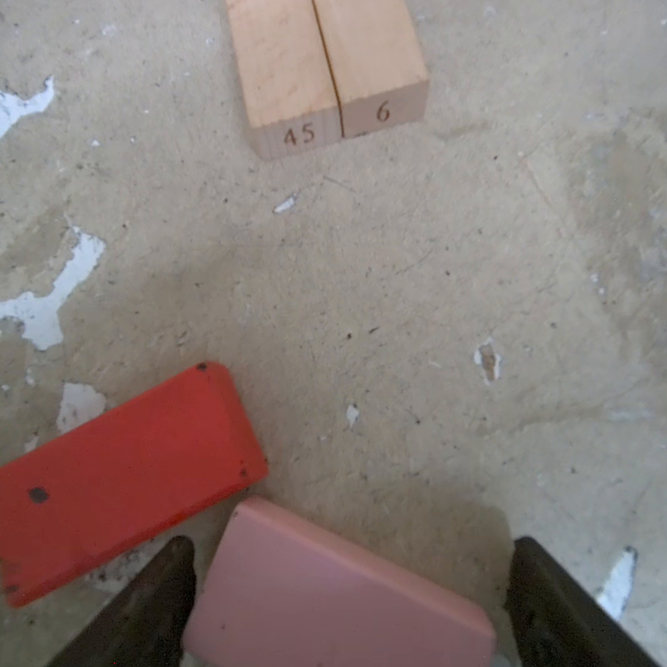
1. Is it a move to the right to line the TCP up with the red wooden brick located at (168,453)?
no
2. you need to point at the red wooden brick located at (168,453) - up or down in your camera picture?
Move up in the image.
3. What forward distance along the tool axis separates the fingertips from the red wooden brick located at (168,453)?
Around 0.012 m to go.
